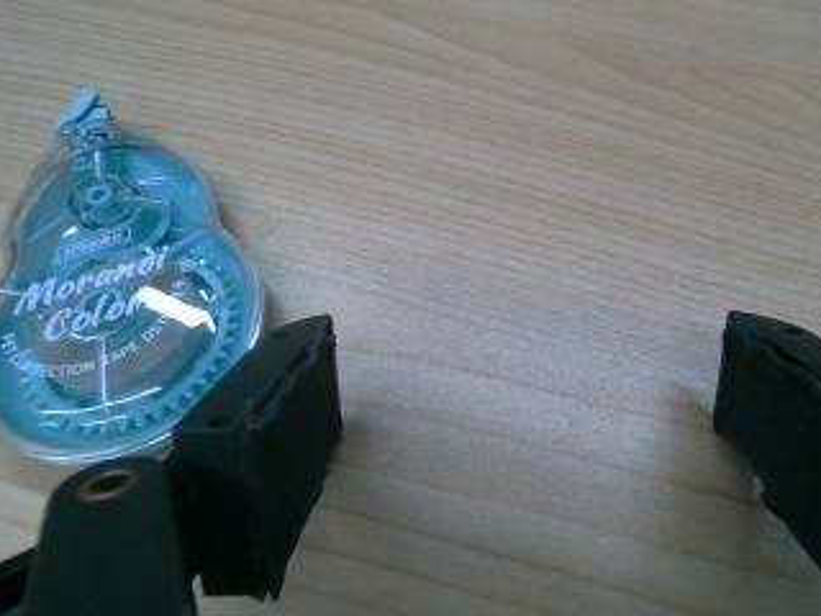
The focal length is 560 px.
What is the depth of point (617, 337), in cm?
11.6
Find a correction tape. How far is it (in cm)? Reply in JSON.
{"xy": [121, 311], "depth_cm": 10.0}
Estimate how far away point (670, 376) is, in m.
0.112
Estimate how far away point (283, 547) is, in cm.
6.6
